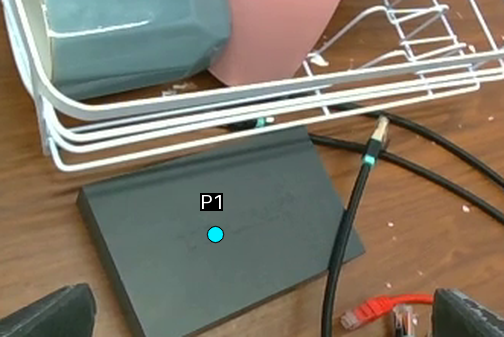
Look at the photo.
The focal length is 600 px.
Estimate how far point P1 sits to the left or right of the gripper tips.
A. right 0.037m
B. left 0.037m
B
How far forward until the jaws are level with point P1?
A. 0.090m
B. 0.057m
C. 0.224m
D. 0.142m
D
